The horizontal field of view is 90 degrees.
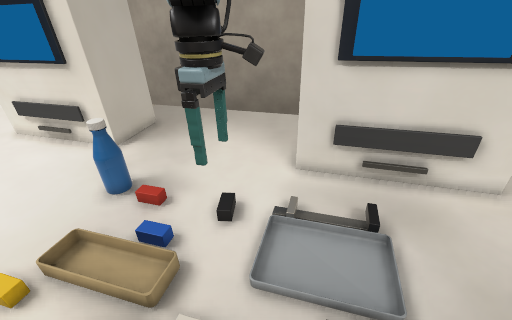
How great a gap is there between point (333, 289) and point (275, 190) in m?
0.265

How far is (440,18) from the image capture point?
441 mm

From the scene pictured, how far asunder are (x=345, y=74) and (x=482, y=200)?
1.340 ft

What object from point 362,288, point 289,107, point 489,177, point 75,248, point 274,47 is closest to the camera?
point 362,288

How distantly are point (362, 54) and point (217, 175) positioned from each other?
0.434 m

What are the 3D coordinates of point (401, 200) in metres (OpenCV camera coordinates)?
(0.323, 0.090, 0.568)

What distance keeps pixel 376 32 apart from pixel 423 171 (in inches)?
12.67

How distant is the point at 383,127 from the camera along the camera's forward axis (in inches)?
22.52

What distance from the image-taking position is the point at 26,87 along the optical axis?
825 mm

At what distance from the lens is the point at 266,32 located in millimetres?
1487

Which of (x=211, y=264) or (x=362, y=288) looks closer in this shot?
(x=362, y=288)

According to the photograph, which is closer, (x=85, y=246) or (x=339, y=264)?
(x=339, y=264)

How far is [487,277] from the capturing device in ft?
1.324

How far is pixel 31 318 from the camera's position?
370 millimetres

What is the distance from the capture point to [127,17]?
0.824 m

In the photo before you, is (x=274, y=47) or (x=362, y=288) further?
(x=274, y=47)

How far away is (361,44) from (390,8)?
0.070 metres

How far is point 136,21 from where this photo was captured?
1675 mm

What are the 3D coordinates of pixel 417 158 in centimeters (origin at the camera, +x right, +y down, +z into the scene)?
(36.9, -0.3, 58.5)

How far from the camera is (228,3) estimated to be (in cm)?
35.3

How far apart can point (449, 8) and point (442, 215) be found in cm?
38.5

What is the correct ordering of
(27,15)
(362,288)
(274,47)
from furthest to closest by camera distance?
(274,47), (27,15), (362,288)

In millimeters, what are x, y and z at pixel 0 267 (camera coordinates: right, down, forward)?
(-446, 188, 447)
